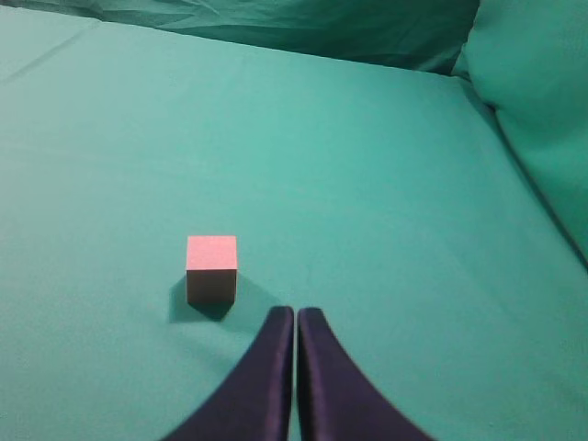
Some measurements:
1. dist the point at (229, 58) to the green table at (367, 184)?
10.8 inches
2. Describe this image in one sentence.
A small pinkish-red block sits on a plain green surface, with a dark narrow shape poking in at the bottom edge.
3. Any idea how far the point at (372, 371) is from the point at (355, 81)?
14.5 inches
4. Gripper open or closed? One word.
Closed
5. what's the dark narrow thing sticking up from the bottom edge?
It looks like part of the gripper.
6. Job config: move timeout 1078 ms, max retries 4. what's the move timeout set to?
1078 ms
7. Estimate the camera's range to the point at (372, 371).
10.0 inches
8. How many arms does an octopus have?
Eight
